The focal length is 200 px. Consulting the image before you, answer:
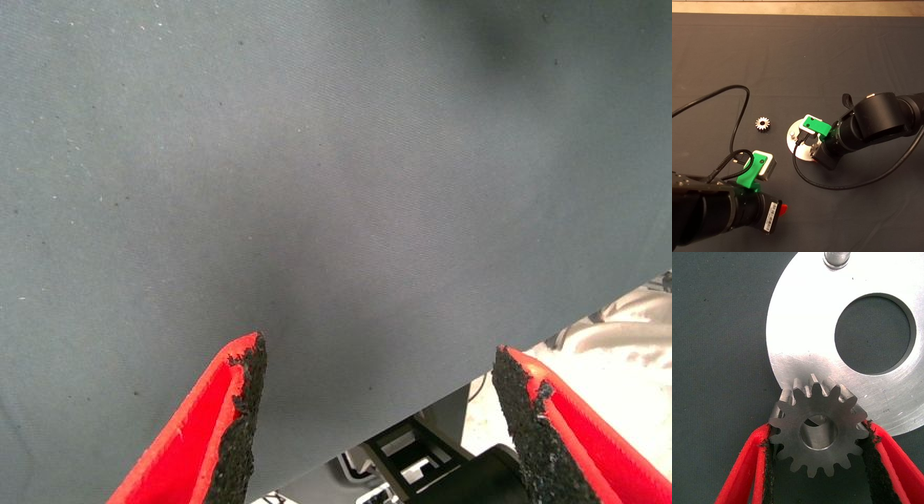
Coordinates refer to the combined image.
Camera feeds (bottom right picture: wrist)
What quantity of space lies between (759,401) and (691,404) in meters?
0.049

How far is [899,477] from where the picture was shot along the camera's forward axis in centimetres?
7.0

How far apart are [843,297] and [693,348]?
0.104 metres

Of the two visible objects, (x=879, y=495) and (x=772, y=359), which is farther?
(x=772, y=359)

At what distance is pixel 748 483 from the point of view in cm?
7.3

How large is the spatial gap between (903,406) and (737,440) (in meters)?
0.119

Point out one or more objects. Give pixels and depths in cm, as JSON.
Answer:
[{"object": "planetary gears", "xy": [816, 428], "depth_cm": 9.9}, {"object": "round silver plate", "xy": [802, 321], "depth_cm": 12.6}]

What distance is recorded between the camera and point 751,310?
5.20 inches

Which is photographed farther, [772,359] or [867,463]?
[772,359]

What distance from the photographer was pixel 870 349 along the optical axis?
0.135 meters

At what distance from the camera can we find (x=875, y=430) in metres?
0.081

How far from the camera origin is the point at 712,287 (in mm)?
130

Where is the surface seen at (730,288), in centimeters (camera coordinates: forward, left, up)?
(13.0, 4.4, 5.7)

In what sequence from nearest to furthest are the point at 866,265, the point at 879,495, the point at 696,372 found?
the point at 879,495 → the point at 866,265 → the point at 696,372

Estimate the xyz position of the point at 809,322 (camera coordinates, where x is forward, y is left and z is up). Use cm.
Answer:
(12.7, -0.7, 3.4)

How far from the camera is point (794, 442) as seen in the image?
82 millimetres

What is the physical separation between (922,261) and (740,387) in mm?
138

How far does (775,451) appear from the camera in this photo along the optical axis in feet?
0.289
